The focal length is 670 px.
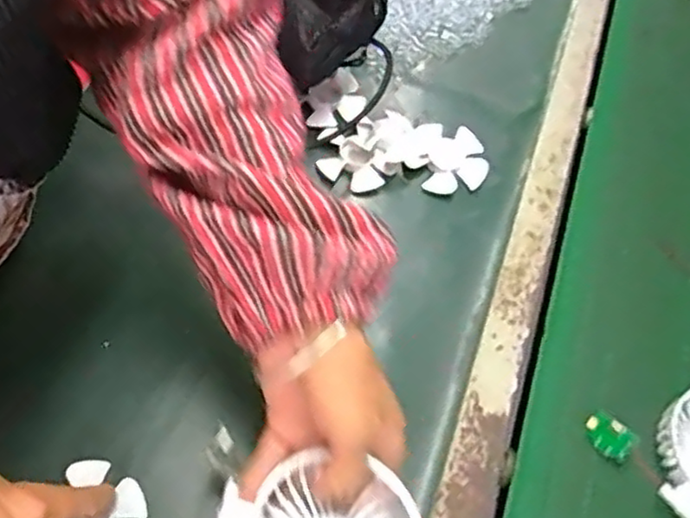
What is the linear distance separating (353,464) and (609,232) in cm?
37.3

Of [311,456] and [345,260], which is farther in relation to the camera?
[311,456]

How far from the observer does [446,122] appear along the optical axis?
611mm

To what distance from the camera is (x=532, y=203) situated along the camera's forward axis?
59.3 cm

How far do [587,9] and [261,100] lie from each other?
49.4cm

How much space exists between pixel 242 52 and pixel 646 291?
39.6 cm

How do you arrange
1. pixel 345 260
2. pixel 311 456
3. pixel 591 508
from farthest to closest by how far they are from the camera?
1. pixel 591 508
2. pixel 311 456
3. pixel 345 260

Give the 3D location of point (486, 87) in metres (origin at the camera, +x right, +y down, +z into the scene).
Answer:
(0.129, -0.163, 0.643)

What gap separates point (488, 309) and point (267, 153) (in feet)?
0.866

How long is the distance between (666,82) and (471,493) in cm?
45.1

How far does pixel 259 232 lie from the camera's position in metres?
0.334

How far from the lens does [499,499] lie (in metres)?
0.495

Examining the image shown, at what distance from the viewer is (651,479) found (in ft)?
1.626

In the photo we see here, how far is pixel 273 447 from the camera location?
1.259ft

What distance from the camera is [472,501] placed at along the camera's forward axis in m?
0.478

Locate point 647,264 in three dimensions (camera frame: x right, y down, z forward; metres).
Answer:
(0.243, 0.001, 0.591)

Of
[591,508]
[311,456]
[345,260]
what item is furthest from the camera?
[591,508]

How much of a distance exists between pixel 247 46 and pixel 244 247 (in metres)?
0.107

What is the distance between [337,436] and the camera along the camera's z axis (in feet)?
1.141

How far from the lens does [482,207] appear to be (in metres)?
0.582

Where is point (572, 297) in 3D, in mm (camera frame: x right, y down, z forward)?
(182, 29, 584)

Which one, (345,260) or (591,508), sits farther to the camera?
(591,508)
